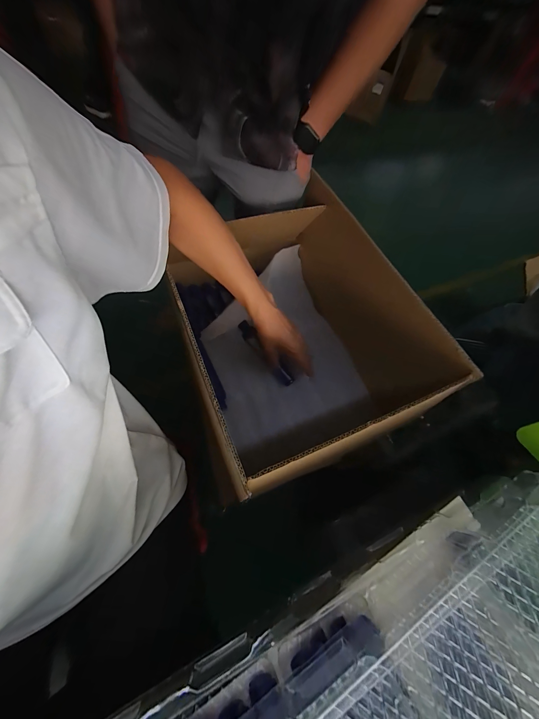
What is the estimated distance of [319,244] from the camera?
2.160 ft

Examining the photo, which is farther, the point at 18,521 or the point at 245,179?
the point at 245,179

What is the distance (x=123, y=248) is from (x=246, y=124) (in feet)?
1.341

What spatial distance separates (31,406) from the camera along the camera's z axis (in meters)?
0.237

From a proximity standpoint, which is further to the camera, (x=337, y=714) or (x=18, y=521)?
(x=18, y=521)

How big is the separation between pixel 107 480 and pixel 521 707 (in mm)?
429

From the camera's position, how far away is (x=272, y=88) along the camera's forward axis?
44.0cm

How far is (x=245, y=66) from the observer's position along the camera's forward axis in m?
0.423

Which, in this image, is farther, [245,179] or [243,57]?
[245,179]

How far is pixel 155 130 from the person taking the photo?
0.588 m

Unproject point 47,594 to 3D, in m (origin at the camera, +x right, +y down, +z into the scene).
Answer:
(-0.273, 0.289, 0.338)

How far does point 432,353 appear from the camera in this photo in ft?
1.471

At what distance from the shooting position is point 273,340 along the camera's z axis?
0.507 metres

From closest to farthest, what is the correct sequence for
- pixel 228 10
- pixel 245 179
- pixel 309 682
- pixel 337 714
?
pixel 337 714 → pixel 309 682 → pixel 228 10 → pixel 245 179

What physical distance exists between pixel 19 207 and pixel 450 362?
49.7 cm

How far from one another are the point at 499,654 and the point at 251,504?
844mm

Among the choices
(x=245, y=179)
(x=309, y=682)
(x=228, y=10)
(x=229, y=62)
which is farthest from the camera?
(x=245, y=179)

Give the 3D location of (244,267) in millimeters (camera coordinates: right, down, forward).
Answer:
(-39, -146, 439)

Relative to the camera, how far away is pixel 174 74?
0.481m

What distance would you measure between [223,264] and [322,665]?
1.548 ft

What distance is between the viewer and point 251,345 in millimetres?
617

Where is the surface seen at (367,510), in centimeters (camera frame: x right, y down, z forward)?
(29.6, 45.5, 83.1)

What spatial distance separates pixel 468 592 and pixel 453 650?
0.044 m
